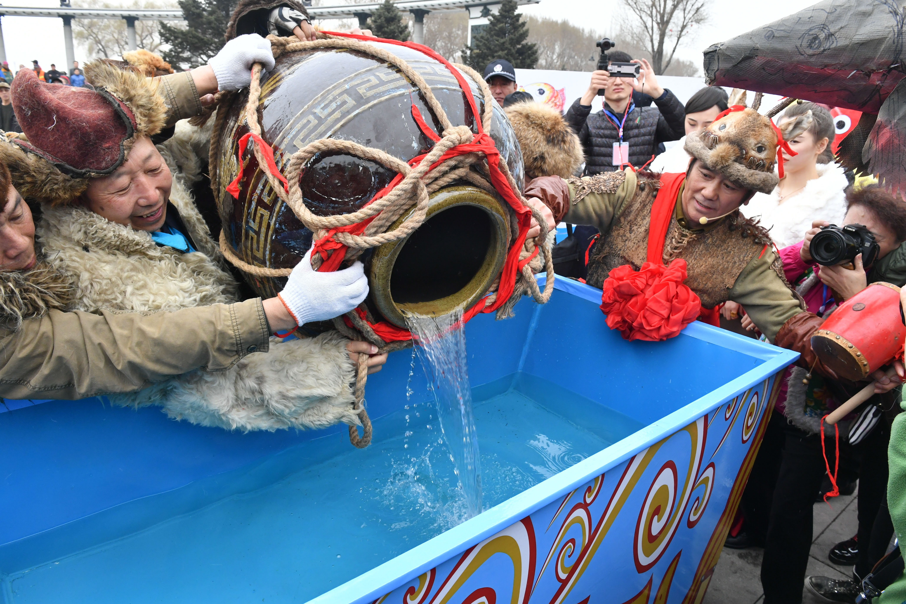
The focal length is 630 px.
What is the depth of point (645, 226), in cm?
181.6
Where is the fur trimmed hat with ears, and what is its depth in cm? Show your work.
Pixel: (745, 145)
Edge pixels: (686, 151), (807, 128)
Span in pixels = √((807 − 686)² + (151 − 128)²) = 123 px
Physical span ≈ 30.9 cm
Distance from the camera = focal length × physical span / span in pixels = 630 × 30.9 / 123 = 158.3 cm
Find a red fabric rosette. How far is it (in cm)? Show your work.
Pixel: (650, 301)
Edge pixels: (601, 302), (700, 300)
Span in pixels = √((700 − 601)² + (302 − 300)²) = 99 px
Physical span ≈ 27.2 cm
Distance from the camera = focal length × physical span / span in pixels = 630 × 27.2 / 99 = 173.1 cm
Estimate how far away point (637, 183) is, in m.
1.852
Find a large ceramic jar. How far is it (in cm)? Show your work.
Pixel: (352, 179)
Edge pixels: (238, 98), (502, 261)
Span in pixels = √((502 − 238)² + (261 − 98)²) = 310 px
Physical span ≈ 55.9 cm
Distance from the camera = focal length × physical span / span in pixels = 630 × 55.9 / 310 = 113.6 cm
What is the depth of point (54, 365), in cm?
106.8
